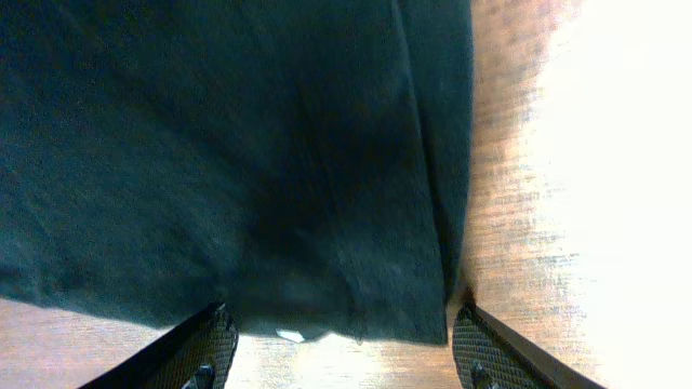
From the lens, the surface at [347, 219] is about 3.1 in away.
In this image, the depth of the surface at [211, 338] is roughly 3.2 in.
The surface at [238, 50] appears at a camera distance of 2.4 in.
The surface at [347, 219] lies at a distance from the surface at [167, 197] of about 1.8 in.
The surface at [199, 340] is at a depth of 3.0 in.
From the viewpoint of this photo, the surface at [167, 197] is 3.4 in away.
